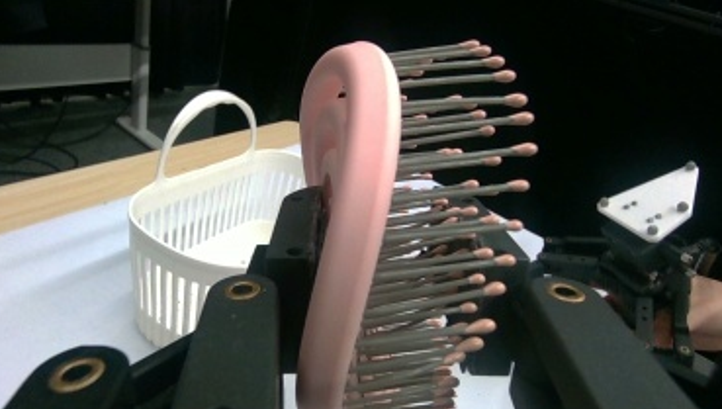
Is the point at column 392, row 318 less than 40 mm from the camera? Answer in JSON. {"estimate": false}
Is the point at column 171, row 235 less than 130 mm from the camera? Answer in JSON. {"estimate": false}
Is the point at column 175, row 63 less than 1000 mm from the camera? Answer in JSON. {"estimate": false}
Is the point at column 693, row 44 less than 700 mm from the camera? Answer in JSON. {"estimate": false}
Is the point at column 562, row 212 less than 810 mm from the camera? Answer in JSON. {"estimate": false}
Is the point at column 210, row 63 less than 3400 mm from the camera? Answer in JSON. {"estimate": true}
